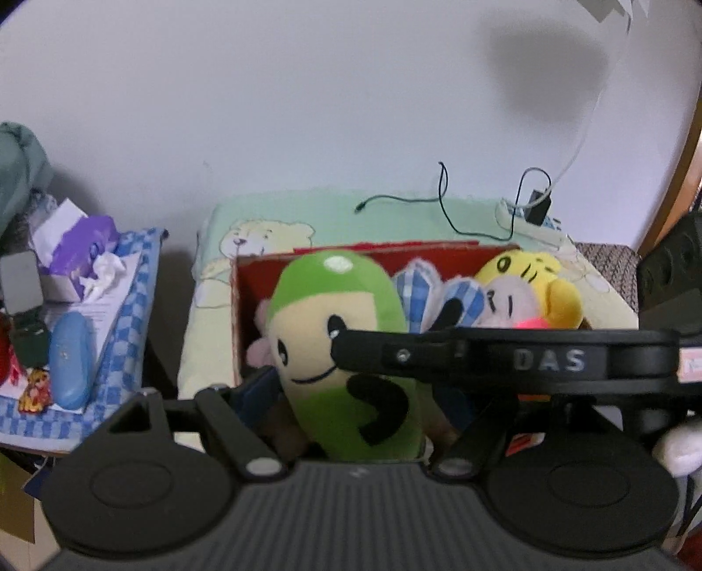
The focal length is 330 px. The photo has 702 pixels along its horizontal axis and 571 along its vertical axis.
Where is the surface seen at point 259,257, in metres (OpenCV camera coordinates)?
(-0.082, -0.028, 0.252)

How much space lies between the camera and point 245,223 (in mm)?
529

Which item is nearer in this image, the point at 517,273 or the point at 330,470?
the point at 330,470

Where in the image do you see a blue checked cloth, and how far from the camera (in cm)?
(127,316), 35.3 cm

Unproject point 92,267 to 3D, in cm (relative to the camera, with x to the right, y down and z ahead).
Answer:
(-39.7, -3.7, 36.0)

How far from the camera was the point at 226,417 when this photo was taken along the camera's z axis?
0.259 feet

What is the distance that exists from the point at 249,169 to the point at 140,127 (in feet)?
0.80

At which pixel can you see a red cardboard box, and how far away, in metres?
[258,272], 0.260 metres

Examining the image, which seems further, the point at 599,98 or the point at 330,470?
the point at 599,98

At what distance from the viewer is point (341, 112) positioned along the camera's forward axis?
545mm

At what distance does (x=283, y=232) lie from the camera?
1.716 ft

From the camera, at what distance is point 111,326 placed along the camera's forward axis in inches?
13.13

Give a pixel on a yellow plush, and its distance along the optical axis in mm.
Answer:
[531, 289], 255 mm

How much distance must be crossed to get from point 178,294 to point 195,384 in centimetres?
50.3

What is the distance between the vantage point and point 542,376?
72 mm

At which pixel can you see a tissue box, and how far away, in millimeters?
(84, 250), 354 millimeters

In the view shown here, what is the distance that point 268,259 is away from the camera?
0.26 meters

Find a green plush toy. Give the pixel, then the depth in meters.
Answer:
(311, 337), 0.150 meters

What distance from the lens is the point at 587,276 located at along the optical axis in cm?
57.0

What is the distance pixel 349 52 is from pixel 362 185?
11.12 inches

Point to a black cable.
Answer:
(439, 199)

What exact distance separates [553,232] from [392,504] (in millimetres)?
732

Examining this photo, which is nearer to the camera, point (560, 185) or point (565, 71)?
point (565, 71)
